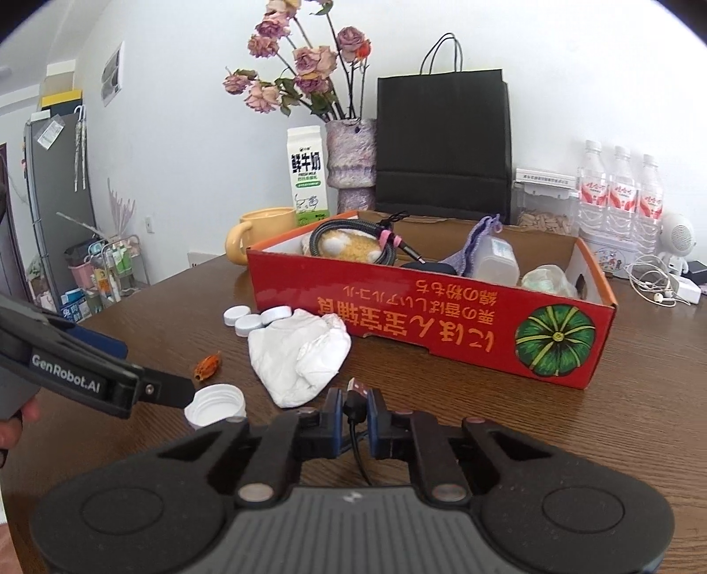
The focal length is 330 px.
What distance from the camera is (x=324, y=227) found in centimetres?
33.5

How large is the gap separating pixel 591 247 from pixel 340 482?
1.657ft

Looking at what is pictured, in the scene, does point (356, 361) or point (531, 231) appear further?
point (531, 231)

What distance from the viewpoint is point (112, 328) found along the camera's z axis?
0.334 meters

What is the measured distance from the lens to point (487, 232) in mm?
297

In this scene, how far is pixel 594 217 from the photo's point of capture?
0.456 m

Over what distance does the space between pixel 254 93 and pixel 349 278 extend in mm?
517

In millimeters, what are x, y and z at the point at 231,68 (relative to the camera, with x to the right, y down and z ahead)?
(-393, -804, 772)

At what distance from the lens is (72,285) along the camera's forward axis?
1.773 m

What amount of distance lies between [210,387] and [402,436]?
165 mm

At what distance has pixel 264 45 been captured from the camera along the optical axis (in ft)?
1.606

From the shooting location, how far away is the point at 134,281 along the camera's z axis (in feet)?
5.176

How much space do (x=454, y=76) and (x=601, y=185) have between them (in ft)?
1.066

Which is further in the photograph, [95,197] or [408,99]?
[95,197]

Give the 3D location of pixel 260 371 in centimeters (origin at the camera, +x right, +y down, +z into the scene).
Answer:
(-7.0, 4.0, 23.7)

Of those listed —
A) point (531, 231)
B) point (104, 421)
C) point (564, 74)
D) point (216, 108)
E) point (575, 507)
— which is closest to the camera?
point (575, 507)

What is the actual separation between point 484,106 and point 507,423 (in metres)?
0.503

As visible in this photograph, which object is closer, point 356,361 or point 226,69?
point 356,361

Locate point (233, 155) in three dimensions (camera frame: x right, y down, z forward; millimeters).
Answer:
(-394, -532, 924)

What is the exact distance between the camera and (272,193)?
903 millimetres

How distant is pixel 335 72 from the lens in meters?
0.567

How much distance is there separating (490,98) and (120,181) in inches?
77.29

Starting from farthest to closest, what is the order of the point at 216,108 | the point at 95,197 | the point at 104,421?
the point at 95,197, the point at 216,108, the point at 104,421
